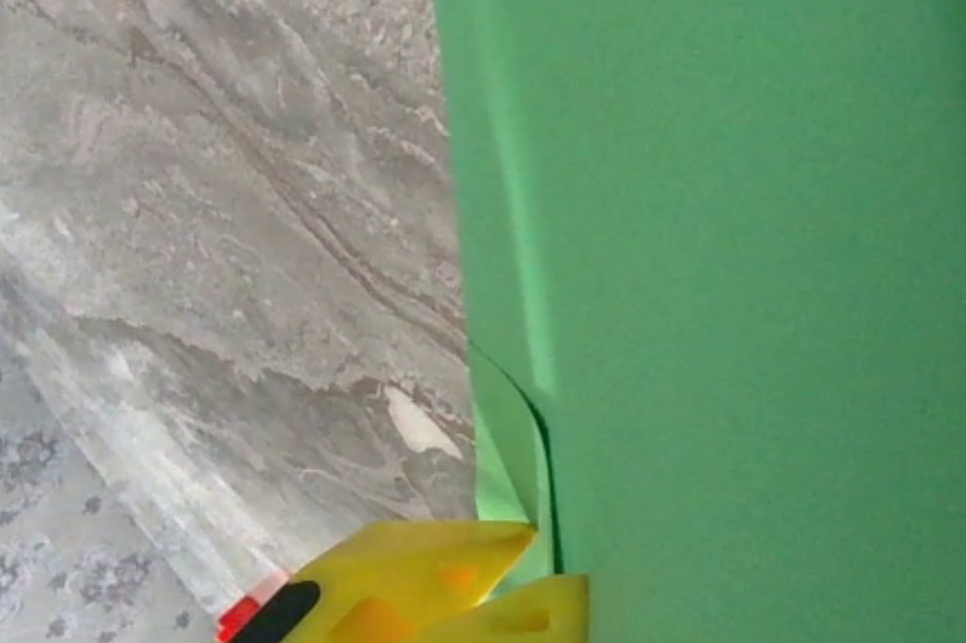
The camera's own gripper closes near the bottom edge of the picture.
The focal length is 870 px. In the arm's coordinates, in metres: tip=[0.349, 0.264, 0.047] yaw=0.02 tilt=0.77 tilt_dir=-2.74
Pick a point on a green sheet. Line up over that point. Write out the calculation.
Green sheet: at (831, 41)
Where the gripper would land: (709, 484)
Offset right in the picture: about 0.003 m
Offset up in the picture: about 0.057 m
Picture right, in the arm's axes = (cos(yaw), sin(yaw)) = (cos(0.02), sin(0.02)) = (1.000, 0.020)
Picture up, in the arm's axes = (-sin(yaw), cos(yaw)) = (-0.020, 1.000)
Move = offset right * picture right + offset up * picture up = 0.003 * (1.000, 0.020) + 0.057 * (-0.020, 1.000) = (0.002, 0.057) m
Target = tip + move = (0.349, 0.264) + (0.002, 0.057) = (0.351, 0.321) m
Length of the move = sqrt(0.002^2 + 0.057^2) = 0.057 m
Lined up before the move (within 0.02 m)? 0.057 >= 0.02, so no
